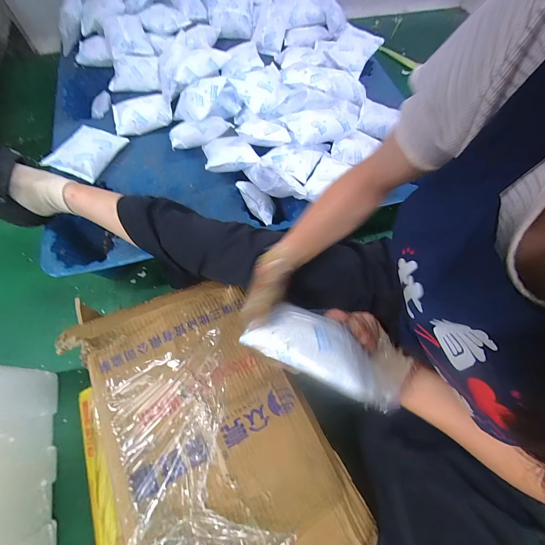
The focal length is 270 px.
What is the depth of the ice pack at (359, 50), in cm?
78.3
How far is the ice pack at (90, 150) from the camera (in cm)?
64.4
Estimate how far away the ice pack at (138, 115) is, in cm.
71.0
